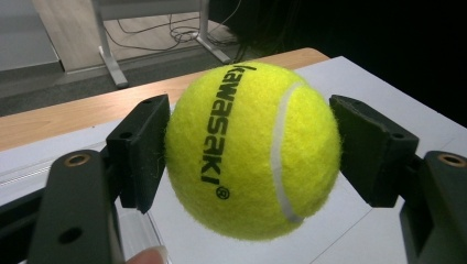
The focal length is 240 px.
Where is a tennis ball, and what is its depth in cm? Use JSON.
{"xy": [253, 140], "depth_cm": 7.6}
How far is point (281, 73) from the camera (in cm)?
9.1
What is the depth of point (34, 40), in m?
1.368
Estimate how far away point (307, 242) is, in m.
0.265
